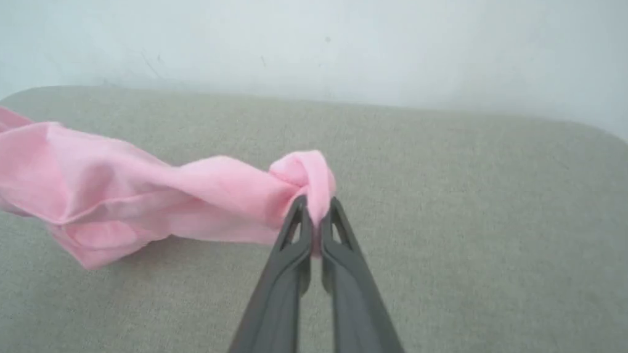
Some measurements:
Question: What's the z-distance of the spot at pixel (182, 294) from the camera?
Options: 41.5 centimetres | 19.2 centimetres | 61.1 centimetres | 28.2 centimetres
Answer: 28.2 centimetres

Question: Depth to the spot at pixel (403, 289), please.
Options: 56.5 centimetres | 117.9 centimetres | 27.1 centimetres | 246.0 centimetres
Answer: 27.1 centimetres

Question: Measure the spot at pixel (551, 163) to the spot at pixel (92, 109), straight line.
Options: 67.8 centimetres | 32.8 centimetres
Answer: 67.8 centimetres

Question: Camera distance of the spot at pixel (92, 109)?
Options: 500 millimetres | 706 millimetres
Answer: 500 millimetres

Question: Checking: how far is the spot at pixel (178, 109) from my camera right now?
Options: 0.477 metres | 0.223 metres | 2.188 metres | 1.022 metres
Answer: 0.477 metres

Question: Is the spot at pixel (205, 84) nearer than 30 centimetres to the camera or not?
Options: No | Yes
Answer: No

